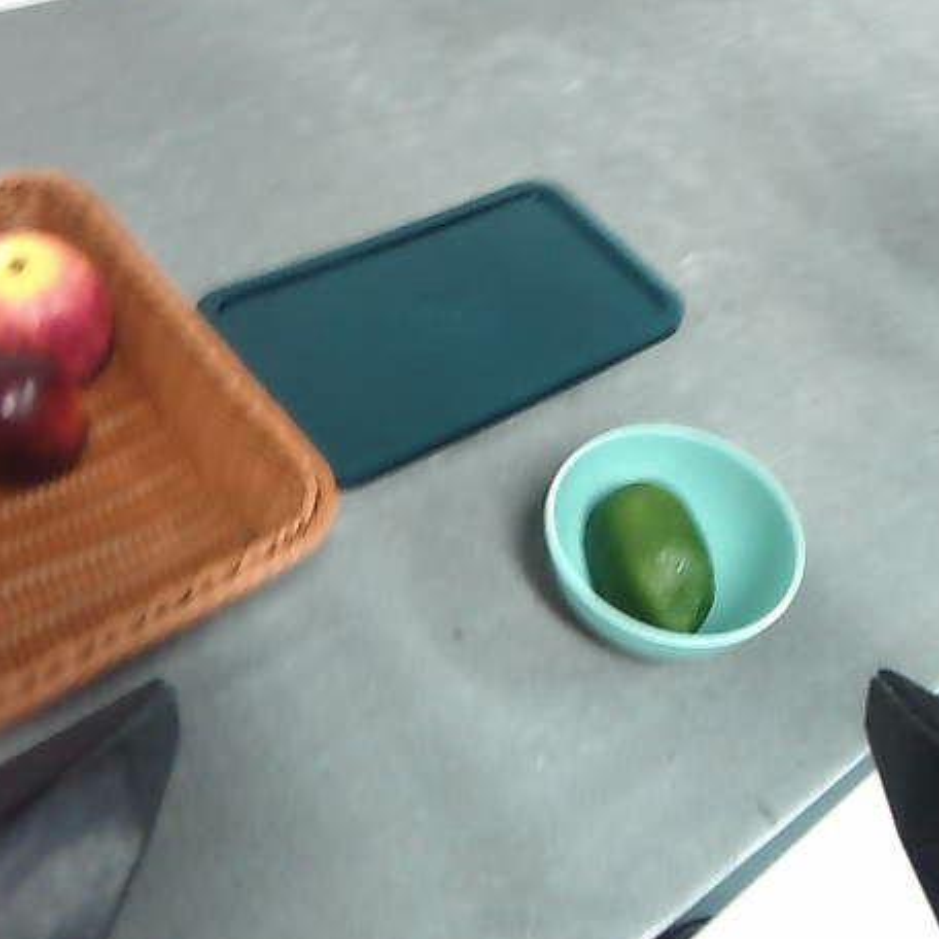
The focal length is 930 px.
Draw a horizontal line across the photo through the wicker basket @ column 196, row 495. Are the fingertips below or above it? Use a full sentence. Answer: The fingertips appear below the wicker basket @ column 196, row 495 in the photo.
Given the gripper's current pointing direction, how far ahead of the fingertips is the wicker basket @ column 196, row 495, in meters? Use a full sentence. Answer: Moving straight along its axis, the tool tip reaches the level of the wicker basket @ column 196, row 495 after 0.326 m.
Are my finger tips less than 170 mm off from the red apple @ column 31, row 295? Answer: No
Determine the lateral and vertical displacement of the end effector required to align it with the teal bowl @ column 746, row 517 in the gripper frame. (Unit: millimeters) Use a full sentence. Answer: The sideways and vertical offset from the gripper's axis to the teal bowl @ column 746, row 517 is 110 mm to the right and 113 mm down.
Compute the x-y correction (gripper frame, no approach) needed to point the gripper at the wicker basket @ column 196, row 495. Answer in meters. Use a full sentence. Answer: Aligning the claw with the wicker basket @ column 196, row 495 in the tool frame takes 0.164 m to the left and 0.100 m down.
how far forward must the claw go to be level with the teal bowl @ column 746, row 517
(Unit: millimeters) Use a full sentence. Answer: Projected onto the approach axis, the distance from the fingertips to the teal bowl @ column 746, row 517 comes to 328 mm.
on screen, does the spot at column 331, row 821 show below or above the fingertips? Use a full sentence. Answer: In the photo, the spot at column 331, row 821 is below the fingertips.
